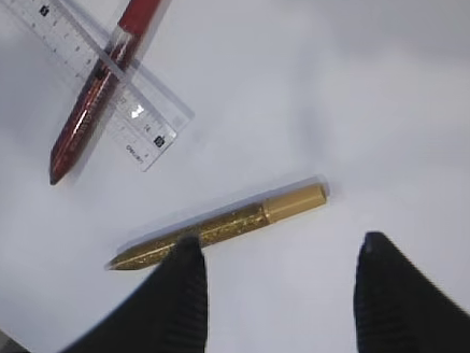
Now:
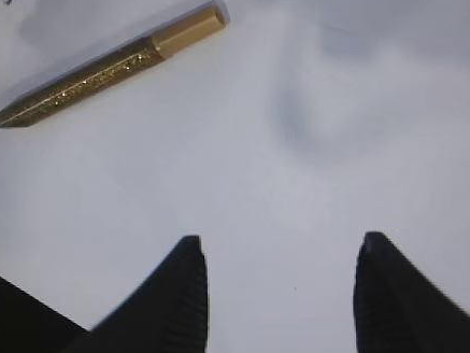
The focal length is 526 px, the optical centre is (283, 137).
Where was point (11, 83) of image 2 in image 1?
[127, 228]
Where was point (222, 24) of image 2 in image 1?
[324, 199]
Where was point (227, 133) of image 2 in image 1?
[318, 290]
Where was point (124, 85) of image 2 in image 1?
[229, 239]
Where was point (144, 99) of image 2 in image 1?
[246, 253]
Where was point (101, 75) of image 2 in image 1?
[213, 232]
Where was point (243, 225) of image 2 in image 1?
out of view
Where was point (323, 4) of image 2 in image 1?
[413, 189]
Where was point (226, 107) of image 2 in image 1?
[319, 266]
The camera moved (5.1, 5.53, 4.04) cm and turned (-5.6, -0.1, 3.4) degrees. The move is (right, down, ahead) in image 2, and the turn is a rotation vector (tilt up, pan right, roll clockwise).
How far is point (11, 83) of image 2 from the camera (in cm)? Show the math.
In image 1: (127, 228)
Lens distortion: small
With the camera's turn undone = (127, 228) rotated by (5.6, 0.1, -3.4) degrees = (134, 185)
Parallax in x = 134 − 11 = 123 px
Pixels from centre = 134 − 283 = -149 px
Depth = (focal length × move right − pixels from centre × move ahead) ÷ parallax = (526 × 5.1 − (-149) × 4.04) ÷ 123 = (2682.6 − (-601.96)) ÷ 123 = 3284.56 ÷ 123 = 26.7 cm
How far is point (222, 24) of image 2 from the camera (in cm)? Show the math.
In image 1: (324, 199)
Lens distortion: small
With the camera's turn undone = (324, 199) rotated by (5.6, 0.1, -3.4) degrees = (327, 145)
Parallax in y = 145 − 24 = 121 px
Pixels from centre = 145 − 137 = 8 px
Depth = (focal length × move down − pixels from centre × move ahead) ÷ parallax = (526 × 5.53 − 8 × 4.04) ÷ 121 = (2908.78 − 32.32) ÷ 121 = 2876.46 ÷ 121 = 23.8 cm
